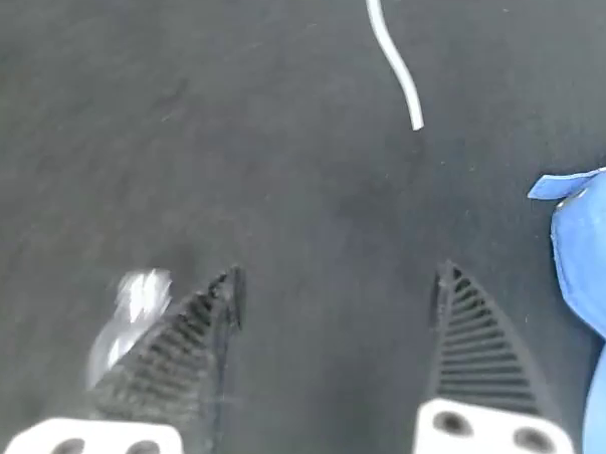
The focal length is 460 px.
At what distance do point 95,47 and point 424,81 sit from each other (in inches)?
6.84

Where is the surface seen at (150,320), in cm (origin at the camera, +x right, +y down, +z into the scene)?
(-7.2, 4.4, 21.6)

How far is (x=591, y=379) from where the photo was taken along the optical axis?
285mm

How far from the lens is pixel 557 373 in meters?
0.280

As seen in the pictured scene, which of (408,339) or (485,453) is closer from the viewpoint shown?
(485,453)

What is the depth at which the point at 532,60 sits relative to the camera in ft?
0.951

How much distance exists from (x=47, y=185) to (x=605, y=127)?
33.7 centimetres

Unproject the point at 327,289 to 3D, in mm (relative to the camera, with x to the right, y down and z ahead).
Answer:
(13, 33, 239)

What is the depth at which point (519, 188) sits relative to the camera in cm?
27.7

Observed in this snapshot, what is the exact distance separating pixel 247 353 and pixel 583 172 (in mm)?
239

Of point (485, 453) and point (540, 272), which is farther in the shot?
point (540, 272)

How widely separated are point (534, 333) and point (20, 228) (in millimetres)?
281

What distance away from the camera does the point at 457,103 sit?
269 millimetres

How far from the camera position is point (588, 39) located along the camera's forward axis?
30.7 centimetres

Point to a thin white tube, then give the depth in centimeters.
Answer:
[389, 54], 25.6 centimeters

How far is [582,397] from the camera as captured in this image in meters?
0.284

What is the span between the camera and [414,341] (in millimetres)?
252

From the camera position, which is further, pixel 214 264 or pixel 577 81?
pixel 577 81
